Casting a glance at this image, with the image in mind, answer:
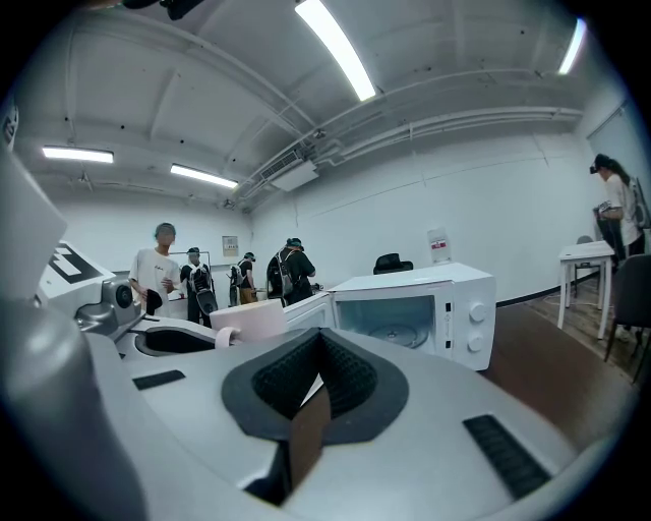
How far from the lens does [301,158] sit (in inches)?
93.24

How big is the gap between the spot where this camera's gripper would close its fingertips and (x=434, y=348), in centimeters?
42.4

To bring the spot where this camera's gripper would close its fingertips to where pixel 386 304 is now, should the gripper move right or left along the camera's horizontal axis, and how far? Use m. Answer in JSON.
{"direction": "right", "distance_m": 0.252}

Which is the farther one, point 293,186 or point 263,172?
point 293,186

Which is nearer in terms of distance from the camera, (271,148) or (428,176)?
(428,176)

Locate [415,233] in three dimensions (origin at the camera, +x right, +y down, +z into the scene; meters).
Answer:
(1.417, -0.341, 2.166)

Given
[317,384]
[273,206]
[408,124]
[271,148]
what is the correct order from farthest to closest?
[273,206] > [271,148] > [408,124] > [317,384]

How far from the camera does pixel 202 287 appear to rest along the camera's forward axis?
2379mm

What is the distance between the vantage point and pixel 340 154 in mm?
2217

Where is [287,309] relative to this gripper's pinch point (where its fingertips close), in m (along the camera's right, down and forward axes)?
(-0.076, 0.070, 0.227)

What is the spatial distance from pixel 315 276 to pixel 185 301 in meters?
2.764

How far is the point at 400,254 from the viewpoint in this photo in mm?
2302

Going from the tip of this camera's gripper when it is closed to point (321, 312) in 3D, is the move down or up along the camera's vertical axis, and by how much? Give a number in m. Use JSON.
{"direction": "down", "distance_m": 0.112}

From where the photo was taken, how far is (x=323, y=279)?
121.56 inches

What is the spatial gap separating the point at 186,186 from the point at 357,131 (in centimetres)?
380.3

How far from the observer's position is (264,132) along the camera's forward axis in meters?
2.140

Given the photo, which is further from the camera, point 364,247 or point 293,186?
point 293,186

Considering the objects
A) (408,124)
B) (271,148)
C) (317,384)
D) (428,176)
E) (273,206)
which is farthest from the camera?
(273,206)

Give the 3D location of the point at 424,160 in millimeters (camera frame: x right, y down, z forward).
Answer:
(1644, -1558, 2012)

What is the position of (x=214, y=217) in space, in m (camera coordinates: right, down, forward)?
(-2.906, -1.013, 3.506)

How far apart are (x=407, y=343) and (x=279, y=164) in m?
2.984

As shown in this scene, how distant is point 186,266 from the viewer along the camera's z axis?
2.126m

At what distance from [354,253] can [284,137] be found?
2.498m

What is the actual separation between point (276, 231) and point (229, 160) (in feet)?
6.398

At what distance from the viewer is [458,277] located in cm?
30.0

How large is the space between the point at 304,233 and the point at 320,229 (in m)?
0.425

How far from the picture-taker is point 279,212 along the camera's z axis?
3.743 m
